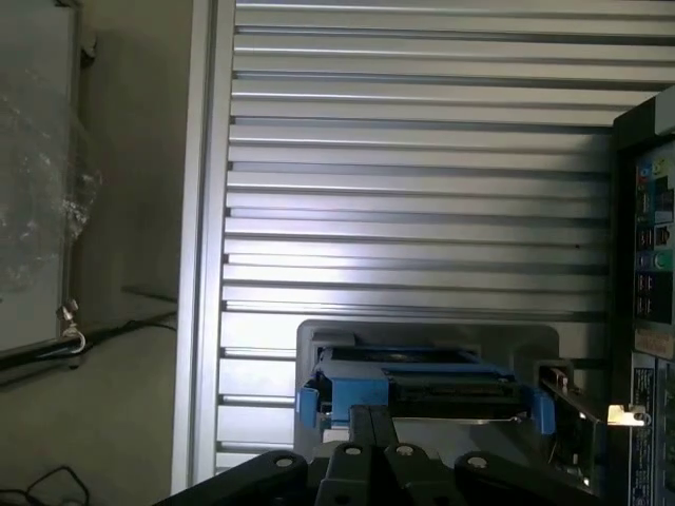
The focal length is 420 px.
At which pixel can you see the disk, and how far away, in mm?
[422,382], 198 mm

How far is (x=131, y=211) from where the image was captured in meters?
1.19

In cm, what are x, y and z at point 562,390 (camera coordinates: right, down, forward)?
(15.4, 9.0, 28.0)

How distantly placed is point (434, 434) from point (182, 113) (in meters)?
1.17

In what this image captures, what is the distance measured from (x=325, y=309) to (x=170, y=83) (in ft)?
3.72

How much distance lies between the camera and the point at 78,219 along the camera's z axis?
108.6 cm

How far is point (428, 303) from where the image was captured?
345 mm

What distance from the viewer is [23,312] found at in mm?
1046

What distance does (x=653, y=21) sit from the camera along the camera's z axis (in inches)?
13.72

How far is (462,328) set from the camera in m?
0.34

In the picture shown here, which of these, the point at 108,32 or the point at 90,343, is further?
the point at 108,32

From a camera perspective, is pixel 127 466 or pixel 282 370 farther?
pixel 127 466

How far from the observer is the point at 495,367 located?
9.08 inches

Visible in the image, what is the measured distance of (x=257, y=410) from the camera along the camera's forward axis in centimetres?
34.6

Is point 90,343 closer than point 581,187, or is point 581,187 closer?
point 581,187

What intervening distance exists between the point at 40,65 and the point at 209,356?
1.20 m

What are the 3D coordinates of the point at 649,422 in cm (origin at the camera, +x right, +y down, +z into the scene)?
(24.4, 12.9, 32.1)

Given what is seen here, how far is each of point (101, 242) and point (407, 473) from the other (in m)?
1.30
